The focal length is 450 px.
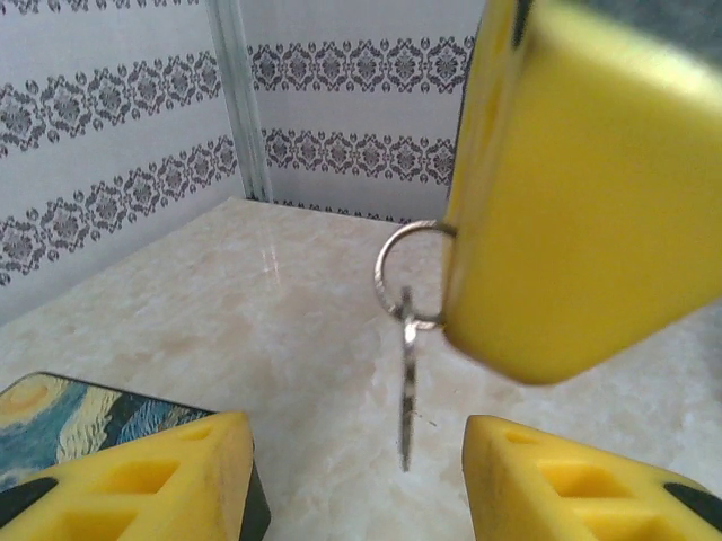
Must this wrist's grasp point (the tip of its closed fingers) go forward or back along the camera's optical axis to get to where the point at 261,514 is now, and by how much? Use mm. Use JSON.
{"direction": "forward", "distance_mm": 177}

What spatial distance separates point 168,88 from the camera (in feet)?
2.147

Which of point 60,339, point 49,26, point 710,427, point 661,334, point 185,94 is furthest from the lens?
point 185,94

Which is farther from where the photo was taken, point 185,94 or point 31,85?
point 185,94

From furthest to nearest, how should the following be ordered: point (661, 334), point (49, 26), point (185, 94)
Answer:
point (185, 94)
point (49, 26)
point (661, 334)

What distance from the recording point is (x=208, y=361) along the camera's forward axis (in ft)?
1.400

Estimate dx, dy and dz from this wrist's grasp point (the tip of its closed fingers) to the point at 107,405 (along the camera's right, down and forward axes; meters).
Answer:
(-0.151, 0.046, 0.175)

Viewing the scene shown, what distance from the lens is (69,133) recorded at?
1.789 feet

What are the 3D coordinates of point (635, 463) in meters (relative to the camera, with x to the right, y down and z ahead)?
(0.045, 0.030, 0.070)

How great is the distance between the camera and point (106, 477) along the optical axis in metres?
0.067

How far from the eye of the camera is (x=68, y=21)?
52.1cm

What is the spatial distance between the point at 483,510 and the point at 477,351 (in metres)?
0.043

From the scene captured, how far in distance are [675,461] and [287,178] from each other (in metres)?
0.689

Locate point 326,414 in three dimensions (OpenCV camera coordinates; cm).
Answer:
(-2.2, 11.4, 36.1)

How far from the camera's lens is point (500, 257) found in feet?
0.159

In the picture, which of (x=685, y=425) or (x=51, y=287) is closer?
(x=685, y=425)

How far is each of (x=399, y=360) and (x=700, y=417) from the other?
9.17 inches

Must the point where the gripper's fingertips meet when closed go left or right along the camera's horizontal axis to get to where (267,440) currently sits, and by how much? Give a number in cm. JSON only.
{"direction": "left", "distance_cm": 6.7}

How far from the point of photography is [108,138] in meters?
0.591

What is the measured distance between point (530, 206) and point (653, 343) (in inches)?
17.40

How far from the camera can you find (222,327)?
470mm

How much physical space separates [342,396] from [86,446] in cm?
19.3

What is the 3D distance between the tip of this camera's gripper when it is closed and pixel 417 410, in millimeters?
279

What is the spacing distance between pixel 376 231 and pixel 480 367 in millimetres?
294

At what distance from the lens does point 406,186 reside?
27.82 inches

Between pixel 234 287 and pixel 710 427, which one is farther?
pixel 234 287

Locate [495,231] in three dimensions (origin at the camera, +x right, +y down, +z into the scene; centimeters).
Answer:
(1.5, -0.5, 4.8)
